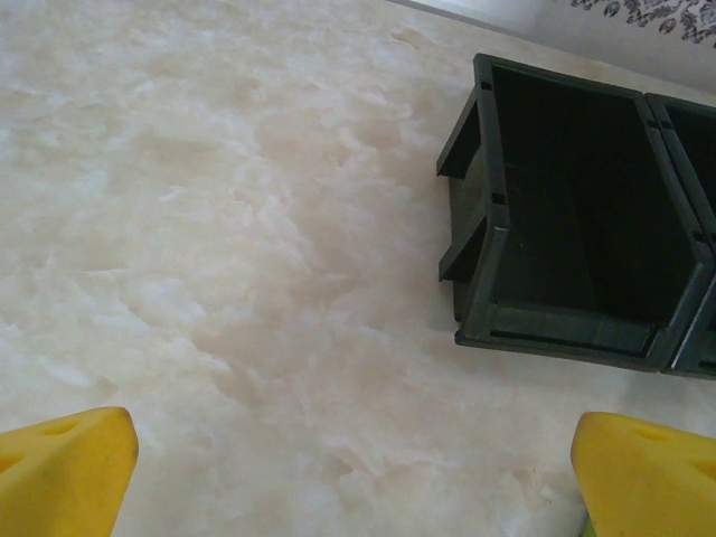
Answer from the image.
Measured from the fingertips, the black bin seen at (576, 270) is 26.2 cm away.
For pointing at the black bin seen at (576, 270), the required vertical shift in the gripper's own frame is down.
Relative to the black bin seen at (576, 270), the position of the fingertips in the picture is lower.
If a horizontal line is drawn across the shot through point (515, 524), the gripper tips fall above it.
